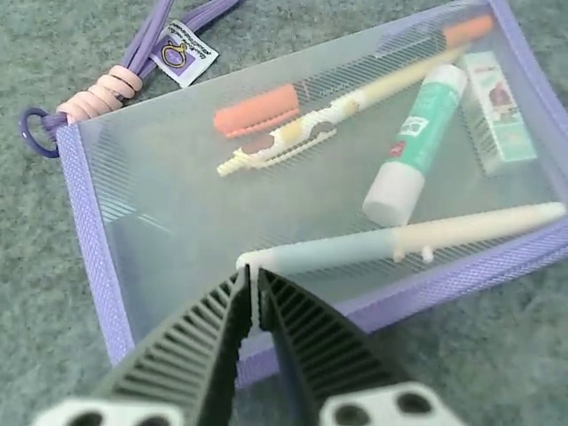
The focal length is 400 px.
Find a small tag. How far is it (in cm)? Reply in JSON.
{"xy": [184, 60], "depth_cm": 21.3}
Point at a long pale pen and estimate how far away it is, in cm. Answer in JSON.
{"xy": [399, 244], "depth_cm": 16.4}
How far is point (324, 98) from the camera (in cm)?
19.9
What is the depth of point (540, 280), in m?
0.171
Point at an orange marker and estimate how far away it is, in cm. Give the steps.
Location: (258, 108)
Endpoints: (217, 129), (492, 23)
Size in the image = √((492 − 217)² + (129 − 23)²) = 295 px
Actual size ≈ 14.8 cm
Depth = focal length × actual size ÷ size in the image = 400 × 14.8 ÷ 295 = 20.1 cm
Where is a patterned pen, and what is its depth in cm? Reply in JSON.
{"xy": [337, 110], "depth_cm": 19.6}
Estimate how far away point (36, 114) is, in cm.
19.2
